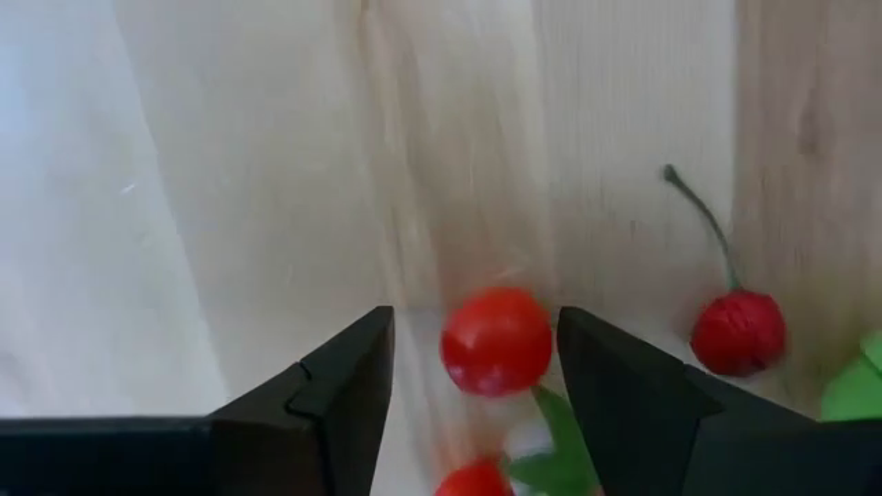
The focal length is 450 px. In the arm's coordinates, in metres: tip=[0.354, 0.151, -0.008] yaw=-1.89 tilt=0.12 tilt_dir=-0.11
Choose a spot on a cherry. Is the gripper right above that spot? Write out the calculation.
Cherry: pixel (498, 342)
Where the gripper would land: (486, 330)
Offset right in the image ≈ 0.001 m
Offset up in the image ≈ 0.003 m
Image right, in the arm's axes = (cos(yaw), sin(yaw)) = (cos(-1.89), sin(-1.89)) = (-0.314, -0.949)
Image up, in the arm's axes = (-sin(yaw), cos(yaw)) = (0.949, -0.314)
Move = offset right × image right + offset up × image up = 0.001 × (-0.314, -0.949) + 0.003 × (0.949, -0.314) = (0.003, -0.002) m
Goal = tip + move = (0.354, 0.151) + (0.003, -0.002) = (0.357, 0.149) m
Length of the move = √(0.003² + (-0.002)²) = 0.004 m
Lined up (within 0.02 m)? 0.004 < 0.02, so yes
